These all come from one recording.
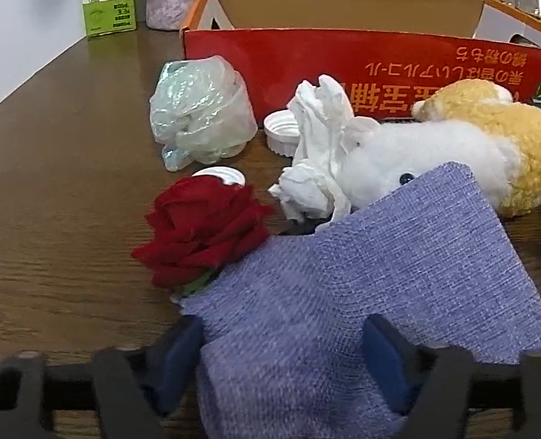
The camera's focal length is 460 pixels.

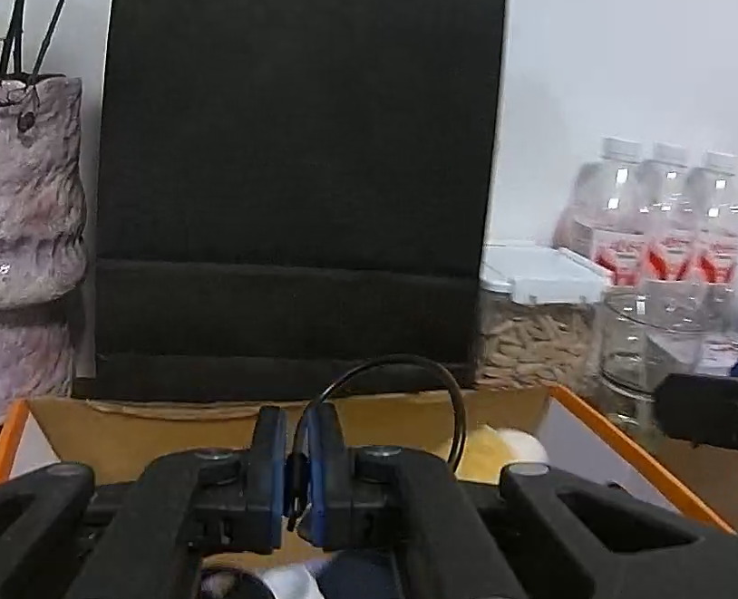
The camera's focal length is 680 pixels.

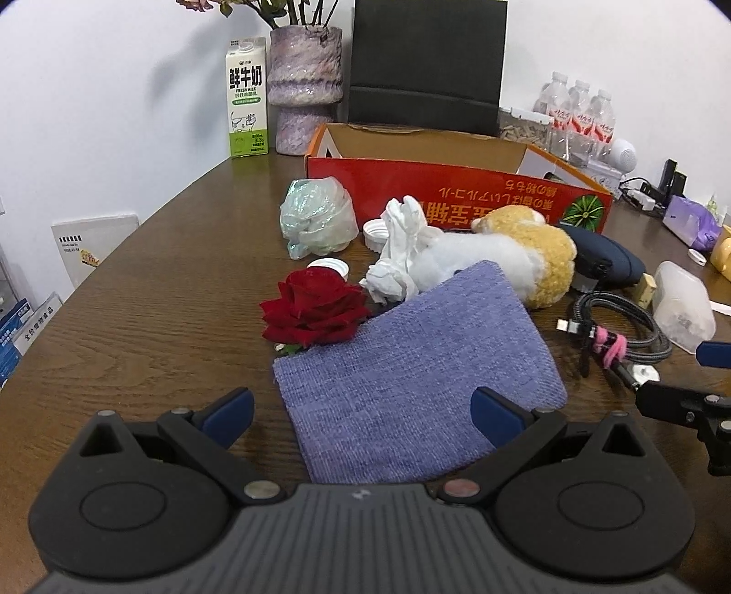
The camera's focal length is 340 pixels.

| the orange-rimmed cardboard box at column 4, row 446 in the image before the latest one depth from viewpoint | 0.285 meters. |
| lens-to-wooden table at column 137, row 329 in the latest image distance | 0.204 meters. |
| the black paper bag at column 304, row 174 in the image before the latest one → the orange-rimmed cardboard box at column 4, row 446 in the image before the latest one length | 0.246 meters. |
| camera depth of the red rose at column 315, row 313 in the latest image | 0.179 meters. |
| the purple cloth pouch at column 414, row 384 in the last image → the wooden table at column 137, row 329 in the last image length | 0.190 meters. |
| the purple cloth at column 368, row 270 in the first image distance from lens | 0.176 meters. |
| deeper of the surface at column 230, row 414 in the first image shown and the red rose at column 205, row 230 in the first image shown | The red rose at column 205, row 230 in the first image shown. |
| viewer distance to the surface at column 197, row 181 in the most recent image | 0.462 meters. |
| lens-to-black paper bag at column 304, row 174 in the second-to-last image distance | 0.427 meters. |
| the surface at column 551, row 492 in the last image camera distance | 0.052 meters. |
